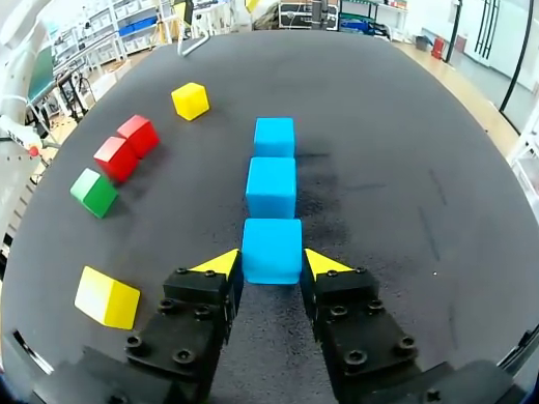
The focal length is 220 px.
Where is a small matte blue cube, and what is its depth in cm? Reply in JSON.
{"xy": [271, 252], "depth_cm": 10.4}
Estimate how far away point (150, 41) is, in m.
3.222
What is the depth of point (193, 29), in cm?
215.9
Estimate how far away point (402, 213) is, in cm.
14.6
